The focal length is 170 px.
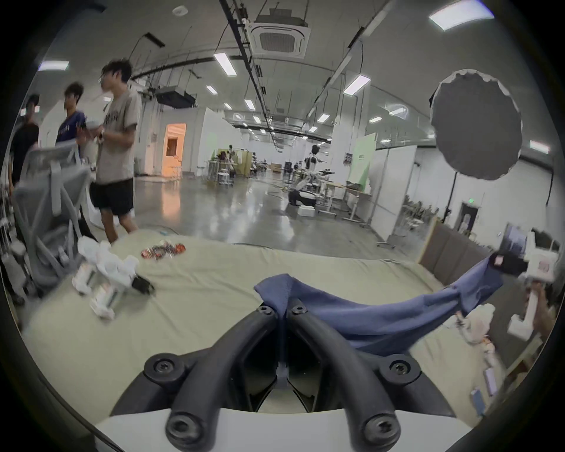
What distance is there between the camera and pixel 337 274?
2.464ft

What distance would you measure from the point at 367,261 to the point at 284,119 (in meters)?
7.360

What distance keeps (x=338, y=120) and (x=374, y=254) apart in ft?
16.417

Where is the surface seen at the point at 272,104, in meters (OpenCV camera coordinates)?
(-0.479, -5.397, 6.126)

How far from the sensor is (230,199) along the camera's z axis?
3.549m

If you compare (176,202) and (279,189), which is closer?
(176,202)

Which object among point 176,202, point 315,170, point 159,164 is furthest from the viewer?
point 159,164

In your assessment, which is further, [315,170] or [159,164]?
[159,164]

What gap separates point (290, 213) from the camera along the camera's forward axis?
3325 millimetres

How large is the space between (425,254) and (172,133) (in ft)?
26.553

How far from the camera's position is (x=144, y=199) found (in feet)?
8.964

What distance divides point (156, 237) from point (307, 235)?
1.981 m

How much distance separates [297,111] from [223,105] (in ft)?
10.651

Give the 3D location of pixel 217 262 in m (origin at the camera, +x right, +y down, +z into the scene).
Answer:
(-0.284, 0.158, 0.673)

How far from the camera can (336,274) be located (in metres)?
0.750

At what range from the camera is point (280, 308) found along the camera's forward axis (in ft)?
0.301

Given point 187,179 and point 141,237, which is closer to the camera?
point 141,237

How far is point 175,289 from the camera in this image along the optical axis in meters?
0.474

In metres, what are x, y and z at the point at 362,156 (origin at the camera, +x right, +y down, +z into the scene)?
(1.982, -1.735, 3.613)

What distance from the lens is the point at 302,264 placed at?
2.606ft

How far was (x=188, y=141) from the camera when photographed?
5.396 metres

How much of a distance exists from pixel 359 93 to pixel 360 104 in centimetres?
47.7

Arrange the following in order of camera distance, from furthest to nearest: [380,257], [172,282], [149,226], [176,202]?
[176,202]
[380,257]
[149,226]
[172,282]
